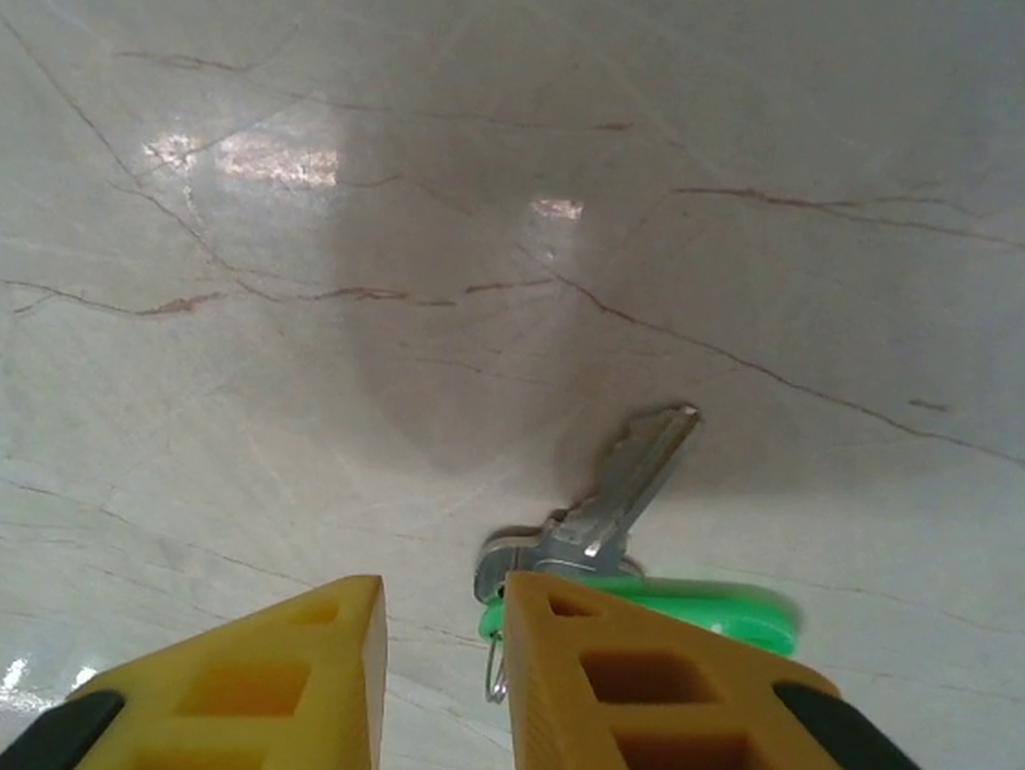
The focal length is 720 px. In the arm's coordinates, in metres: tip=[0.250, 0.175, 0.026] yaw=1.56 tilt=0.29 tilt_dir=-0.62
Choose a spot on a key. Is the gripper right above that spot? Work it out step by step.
Key: at (632, 478)
Where the gripper would land: (460, 509)
Error right in the image ≈ 0.023 m
Error up in the image ≈ 0.012 m
Image right, in the arm's axes = (cos(yaw), sin(yaw)) = (cos(1.56), sin(1.56)) = (0.011, 1.000)
Image up, in the arm's axes = (-sin(yaw), cos(yaw)) = (-1.000, 0.011)
Move = error right × image right + error up × image up = 0.023 × (0.011, 1.000) + 0.012 × (-1.000, 0.011) = (-0.012, 0.023) m
New position = tip + move = (0.250, 0.175) + (-0.012, 0.023) = (0.238, 0.198) m
Length of the move = √((-0.012)² + 0.023²) = 0.026 m
Lined up (within 0.02 m)? 0.026 ≥ 0.02, so no
